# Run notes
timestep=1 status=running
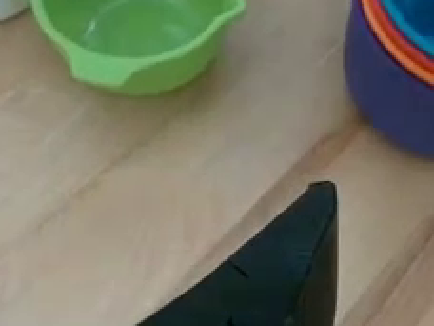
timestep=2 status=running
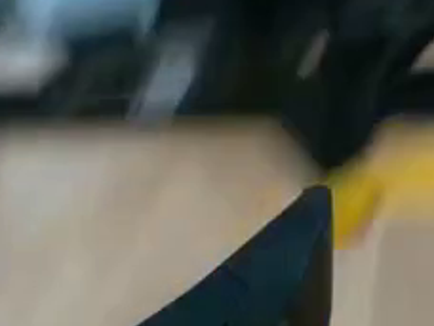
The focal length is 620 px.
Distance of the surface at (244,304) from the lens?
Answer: It's roughly 0.067m from the lens.
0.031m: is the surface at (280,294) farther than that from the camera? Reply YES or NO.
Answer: YES
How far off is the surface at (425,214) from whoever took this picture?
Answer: Close to 0.432m.
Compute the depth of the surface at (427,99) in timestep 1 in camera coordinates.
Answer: That's 0.178m.
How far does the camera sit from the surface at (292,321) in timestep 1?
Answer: Looks like 0.065m.
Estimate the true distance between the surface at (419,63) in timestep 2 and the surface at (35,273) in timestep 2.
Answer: Roughly 0.379m.
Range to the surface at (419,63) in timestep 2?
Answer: Approximately 0.576m.
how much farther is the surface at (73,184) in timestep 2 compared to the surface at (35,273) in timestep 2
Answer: 0.085m farther.
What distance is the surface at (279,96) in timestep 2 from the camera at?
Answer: About 0.234m.
